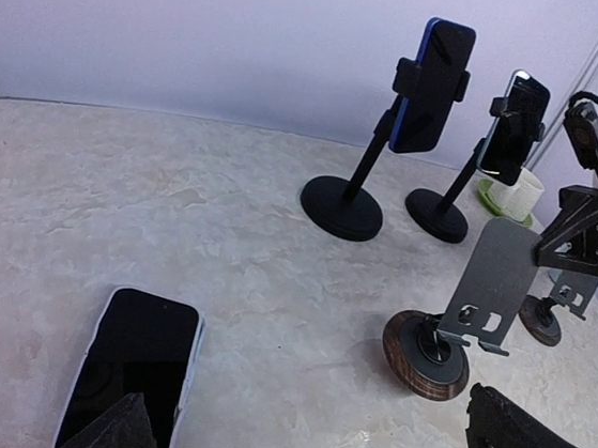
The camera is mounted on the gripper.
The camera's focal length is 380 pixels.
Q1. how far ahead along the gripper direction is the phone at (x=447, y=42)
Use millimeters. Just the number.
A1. 289

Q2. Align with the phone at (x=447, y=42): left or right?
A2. right

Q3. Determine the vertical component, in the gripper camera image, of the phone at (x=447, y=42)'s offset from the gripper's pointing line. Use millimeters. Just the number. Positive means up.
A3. +110

